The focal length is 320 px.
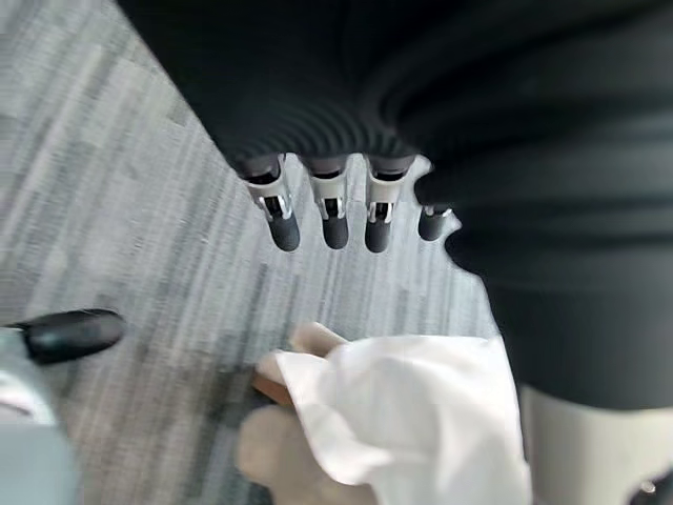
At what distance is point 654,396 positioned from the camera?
66 millimetres

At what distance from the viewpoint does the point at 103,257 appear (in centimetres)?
50.2

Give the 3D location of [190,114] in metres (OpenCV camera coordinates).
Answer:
(-0.276, -0.264, 0.569)

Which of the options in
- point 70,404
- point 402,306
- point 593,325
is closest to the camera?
point 593,325

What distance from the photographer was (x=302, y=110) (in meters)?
0.076

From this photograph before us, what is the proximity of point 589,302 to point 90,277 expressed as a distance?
613 mm

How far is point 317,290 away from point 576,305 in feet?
2.007

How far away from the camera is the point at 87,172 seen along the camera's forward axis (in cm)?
50.2

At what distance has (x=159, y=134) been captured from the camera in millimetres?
545

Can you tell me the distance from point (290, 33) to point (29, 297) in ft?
1.958

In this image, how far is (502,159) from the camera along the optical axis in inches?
2.23

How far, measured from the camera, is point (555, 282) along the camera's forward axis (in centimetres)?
6.0

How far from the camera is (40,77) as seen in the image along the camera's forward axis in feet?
1.543

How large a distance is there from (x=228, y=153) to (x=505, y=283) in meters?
0.084

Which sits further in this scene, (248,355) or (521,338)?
(248,355)

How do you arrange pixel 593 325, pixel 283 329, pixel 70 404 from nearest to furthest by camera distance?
pixel 593 325 → pixel 70 404 → pixel 283 329

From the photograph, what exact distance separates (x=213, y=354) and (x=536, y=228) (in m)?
0.585

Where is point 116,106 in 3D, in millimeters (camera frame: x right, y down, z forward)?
(-370, -251, 516)

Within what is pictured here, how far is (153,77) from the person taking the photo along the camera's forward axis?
1.781 feet

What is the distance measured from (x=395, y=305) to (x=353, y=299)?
115 millimetres

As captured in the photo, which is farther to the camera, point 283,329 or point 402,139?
point 283,329

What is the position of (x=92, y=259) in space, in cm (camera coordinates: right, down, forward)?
(-39.2, -0.5, 49.5)

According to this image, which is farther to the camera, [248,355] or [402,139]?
[248,355]
